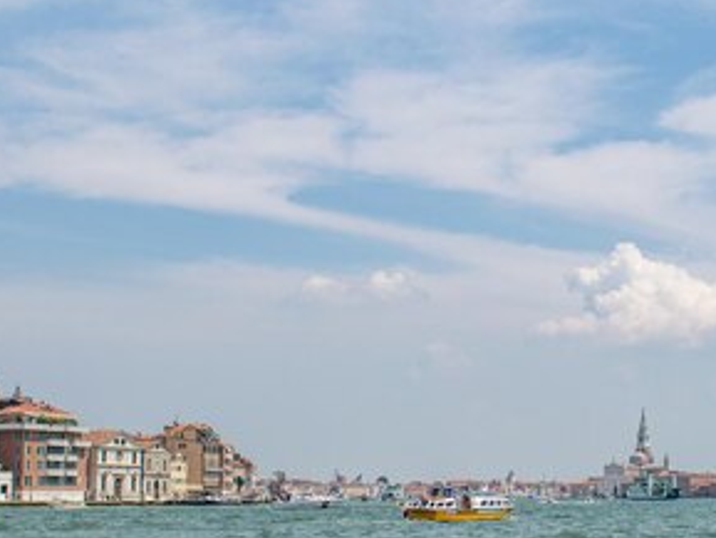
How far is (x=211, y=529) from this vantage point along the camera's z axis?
244 feet

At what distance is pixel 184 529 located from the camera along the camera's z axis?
73.8 meters

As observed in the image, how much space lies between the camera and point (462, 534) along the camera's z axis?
221ft

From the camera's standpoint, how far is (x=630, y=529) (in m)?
70.5
